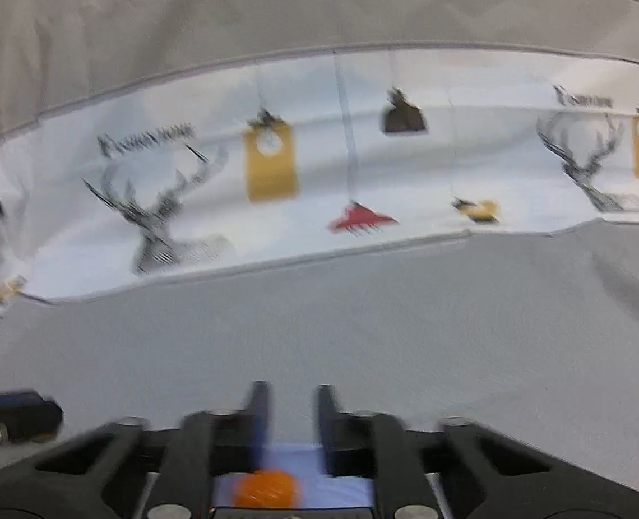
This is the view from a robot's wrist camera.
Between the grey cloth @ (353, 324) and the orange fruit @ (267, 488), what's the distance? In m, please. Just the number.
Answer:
0.179
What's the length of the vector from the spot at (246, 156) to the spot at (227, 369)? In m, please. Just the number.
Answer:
0.280
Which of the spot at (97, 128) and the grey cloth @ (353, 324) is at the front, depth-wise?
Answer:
grey cloth @ (353, 324)
